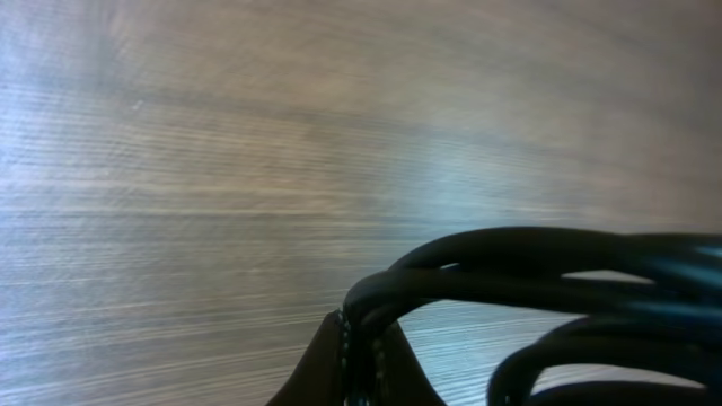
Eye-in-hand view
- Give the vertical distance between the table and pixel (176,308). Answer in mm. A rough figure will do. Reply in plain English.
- Its height is 0 mm.
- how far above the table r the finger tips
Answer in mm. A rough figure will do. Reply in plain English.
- The tips are 119 mm up.
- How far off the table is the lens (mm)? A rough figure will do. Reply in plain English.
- It's 201 mm up.
